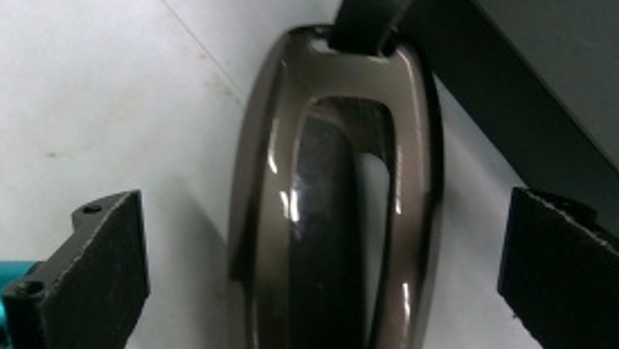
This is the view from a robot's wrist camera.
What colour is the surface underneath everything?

The surface is a whitish grey.

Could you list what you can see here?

Glossy dark object with an opening, black gripper fingers, pale surface, dark shape in the corner, bit of teal.

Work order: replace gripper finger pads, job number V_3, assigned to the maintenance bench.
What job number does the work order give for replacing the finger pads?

The job number is V_3.

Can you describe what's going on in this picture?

A glossy, dark object with rounded edges and a long opening in its middle sits over a pale, slightly marked surface. Black gripper fingers show at the left and right edges, and a dark shape fills the upper right corner.

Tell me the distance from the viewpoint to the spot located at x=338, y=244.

9.7 cm, roughly.

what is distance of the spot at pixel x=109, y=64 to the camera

Roughly 11.3 cm.

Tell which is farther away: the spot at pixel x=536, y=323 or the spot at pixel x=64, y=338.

The spot at pixel x=536, y=323, by depth.

